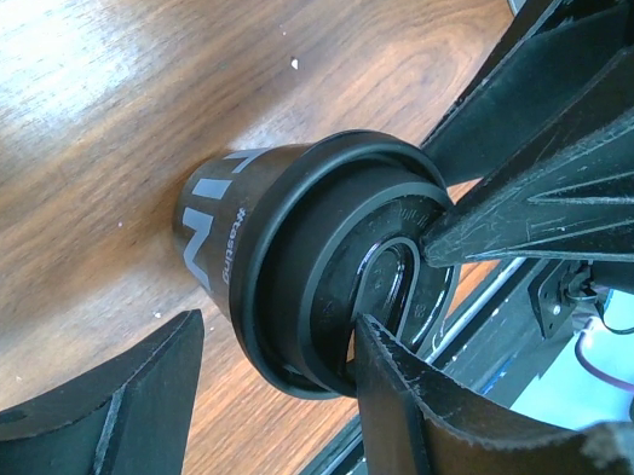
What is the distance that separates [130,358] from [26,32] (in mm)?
133

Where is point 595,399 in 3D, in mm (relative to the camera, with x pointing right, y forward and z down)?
(338, 575, 197)

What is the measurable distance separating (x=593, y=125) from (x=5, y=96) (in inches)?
7.24

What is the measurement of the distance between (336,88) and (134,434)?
20.6 cm

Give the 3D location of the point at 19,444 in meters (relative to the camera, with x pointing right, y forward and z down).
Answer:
(-0.032, 0.049, 0.022)

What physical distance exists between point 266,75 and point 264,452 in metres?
0.21

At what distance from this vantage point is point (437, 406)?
7.7 centimetres

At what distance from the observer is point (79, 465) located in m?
0.06

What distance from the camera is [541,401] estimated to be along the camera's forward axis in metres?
0.48

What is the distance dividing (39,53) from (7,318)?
10.1cm

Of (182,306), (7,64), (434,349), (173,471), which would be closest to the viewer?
(173,471)

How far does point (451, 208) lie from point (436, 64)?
0.18 m

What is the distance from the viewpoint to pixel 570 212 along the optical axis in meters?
0.14

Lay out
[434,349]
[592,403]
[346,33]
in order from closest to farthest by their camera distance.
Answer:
[346,33]
[434,349]
[592,403]

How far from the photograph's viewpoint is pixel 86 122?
0.594ft

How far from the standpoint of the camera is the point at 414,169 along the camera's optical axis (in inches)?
6.06

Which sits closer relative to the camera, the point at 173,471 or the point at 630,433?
the point at 630,433

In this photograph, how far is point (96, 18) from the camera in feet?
0.57

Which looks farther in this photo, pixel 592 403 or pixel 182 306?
pixel 592 403

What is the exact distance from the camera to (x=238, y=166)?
0.564 feet

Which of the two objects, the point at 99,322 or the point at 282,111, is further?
the point at 282,111

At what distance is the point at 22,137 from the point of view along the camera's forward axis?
16.9cm

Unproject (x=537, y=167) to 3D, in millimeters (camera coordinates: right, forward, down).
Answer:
(56, 121, -18)
